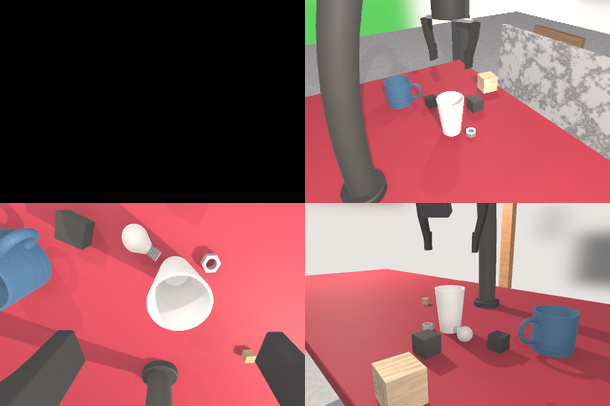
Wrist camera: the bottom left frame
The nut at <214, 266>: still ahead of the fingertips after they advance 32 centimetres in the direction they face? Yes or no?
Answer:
no
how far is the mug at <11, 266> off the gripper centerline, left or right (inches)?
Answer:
7 inches left.
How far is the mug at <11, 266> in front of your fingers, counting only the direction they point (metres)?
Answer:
0.12 metres from the fingertips.
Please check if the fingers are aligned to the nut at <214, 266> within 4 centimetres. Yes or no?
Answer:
no
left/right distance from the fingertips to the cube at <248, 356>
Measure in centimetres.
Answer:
Approximately 17 centimetres right.
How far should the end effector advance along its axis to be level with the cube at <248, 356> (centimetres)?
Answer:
The cube at <248, 356>: 19 centimetres.
